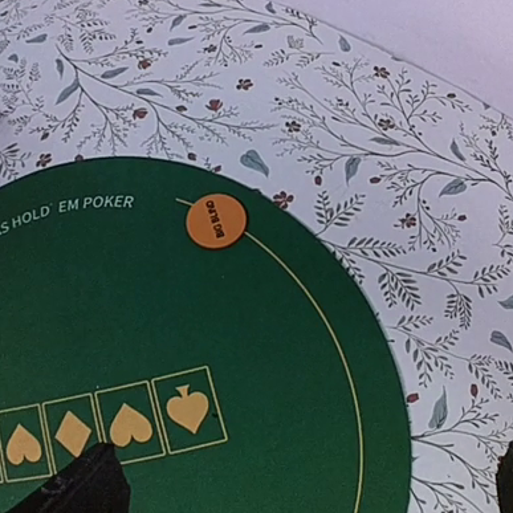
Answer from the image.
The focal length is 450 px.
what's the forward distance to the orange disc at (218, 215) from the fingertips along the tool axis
approximately 27.1 cm
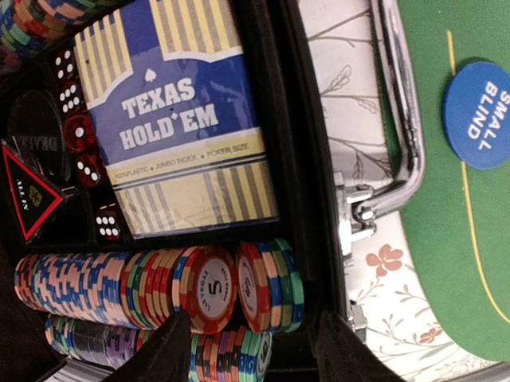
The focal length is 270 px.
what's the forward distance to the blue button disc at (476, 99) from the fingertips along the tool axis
approximately 3.2 cm
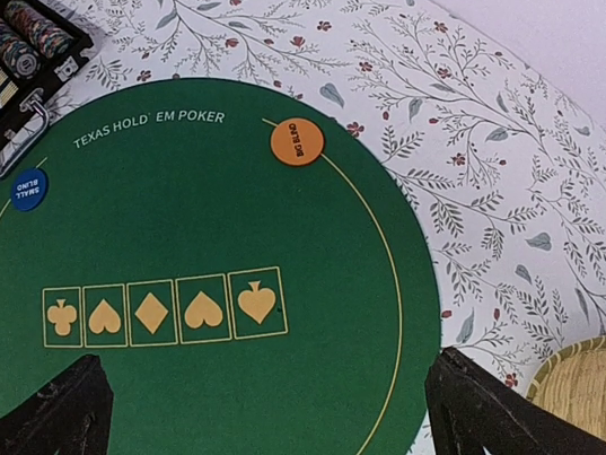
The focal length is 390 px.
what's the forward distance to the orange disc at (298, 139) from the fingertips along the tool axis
approximately 27.5 cm
